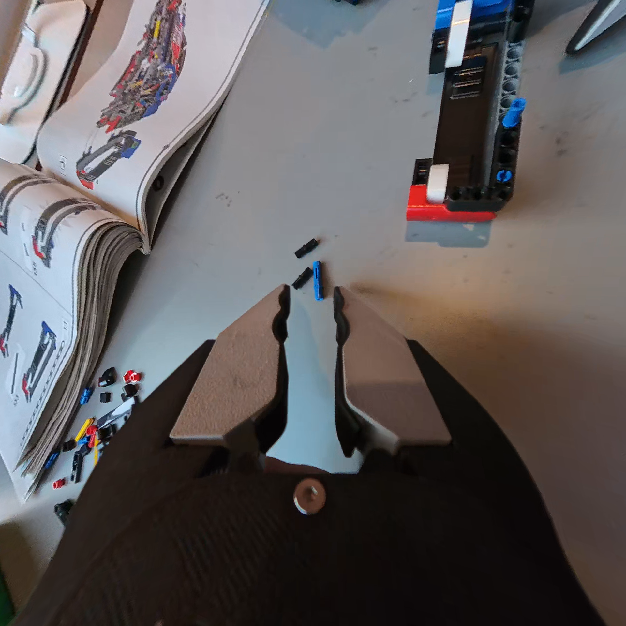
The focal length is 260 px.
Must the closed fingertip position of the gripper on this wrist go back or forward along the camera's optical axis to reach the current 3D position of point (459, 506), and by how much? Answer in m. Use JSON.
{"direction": "back", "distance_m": 0.103}

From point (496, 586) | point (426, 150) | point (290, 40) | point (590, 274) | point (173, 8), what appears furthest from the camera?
point (173, 8)

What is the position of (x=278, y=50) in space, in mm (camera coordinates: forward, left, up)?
(204, 27, 204)

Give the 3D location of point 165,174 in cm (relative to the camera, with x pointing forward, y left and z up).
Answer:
(22.3, 12.5, 11.8)

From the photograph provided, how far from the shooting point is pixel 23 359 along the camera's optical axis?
26.0cm

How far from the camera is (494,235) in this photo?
133 mm

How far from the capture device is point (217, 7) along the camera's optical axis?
0.235 meters

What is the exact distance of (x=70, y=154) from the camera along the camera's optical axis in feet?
0.806

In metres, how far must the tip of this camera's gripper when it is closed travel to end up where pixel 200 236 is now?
0.115

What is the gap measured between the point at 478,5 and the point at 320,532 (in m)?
0.218

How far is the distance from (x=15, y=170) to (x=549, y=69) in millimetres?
423

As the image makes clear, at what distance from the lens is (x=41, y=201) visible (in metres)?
0.216

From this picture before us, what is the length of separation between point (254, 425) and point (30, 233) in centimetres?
28.6

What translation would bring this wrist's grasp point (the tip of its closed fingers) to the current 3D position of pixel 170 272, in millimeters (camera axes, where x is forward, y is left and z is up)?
(64, 117, 19)

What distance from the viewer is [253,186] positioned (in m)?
0.196

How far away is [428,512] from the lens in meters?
0.048

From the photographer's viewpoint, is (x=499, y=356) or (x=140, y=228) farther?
(x=140, y=228)

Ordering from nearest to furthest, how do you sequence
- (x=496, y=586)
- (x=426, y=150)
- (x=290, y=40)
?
(x=496, y=586) → (x=426, y=150) → (x=290, y=40)

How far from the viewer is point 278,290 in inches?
4.85

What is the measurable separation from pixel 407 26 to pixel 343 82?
47 mm

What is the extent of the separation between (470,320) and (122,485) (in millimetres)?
145

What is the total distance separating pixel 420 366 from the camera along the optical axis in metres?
0.084

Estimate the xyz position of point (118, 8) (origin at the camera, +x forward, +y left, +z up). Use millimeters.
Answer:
(304, 225, 353)

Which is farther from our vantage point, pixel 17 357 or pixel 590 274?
pixel 17 357

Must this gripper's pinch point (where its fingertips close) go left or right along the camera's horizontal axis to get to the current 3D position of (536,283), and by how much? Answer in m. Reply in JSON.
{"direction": "right", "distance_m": 0.106}

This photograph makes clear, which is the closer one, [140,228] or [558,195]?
[558,195]

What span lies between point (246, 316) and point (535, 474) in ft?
0.468
